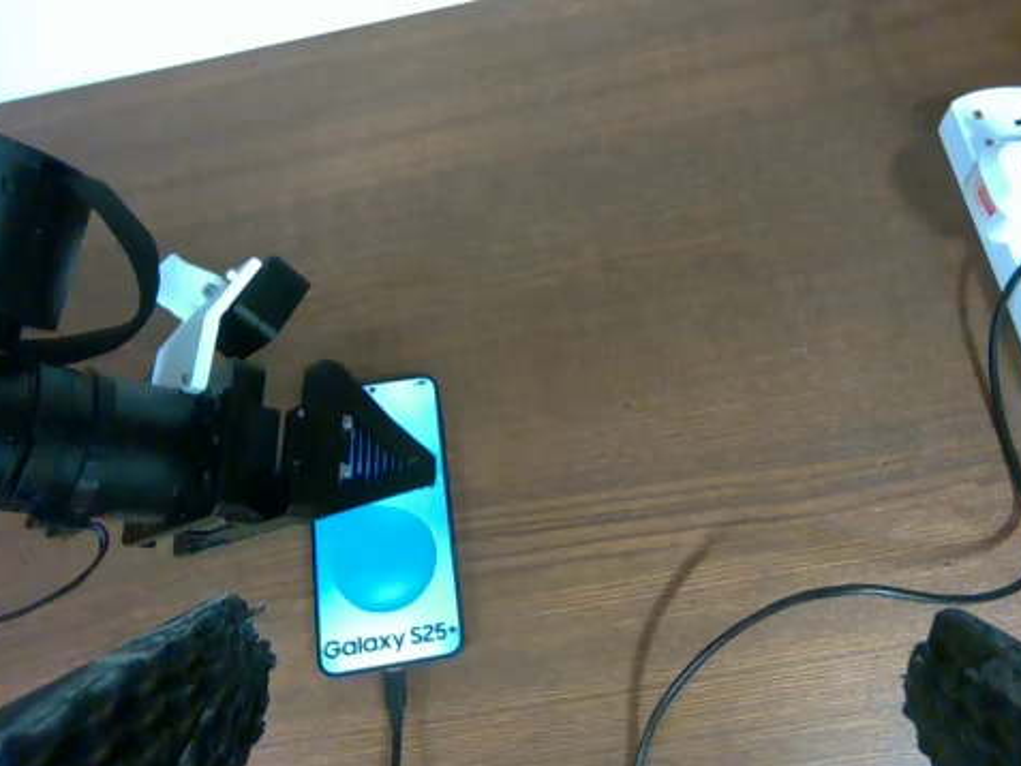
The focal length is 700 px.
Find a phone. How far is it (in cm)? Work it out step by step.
Position in the image: (390, 608)
Edges: (313, 532), (449, 518)
Apparent size = √((449 - 313)² + (532 - 518)²) = 137 px
Actual size ≈ 7.5 cm
Depth = focal length · actual size / apparent size = 700 · 7.5 / 137 = 38.3 cm
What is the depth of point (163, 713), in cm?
7.5
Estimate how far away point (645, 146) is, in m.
0.465
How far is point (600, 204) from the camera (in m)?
0.453
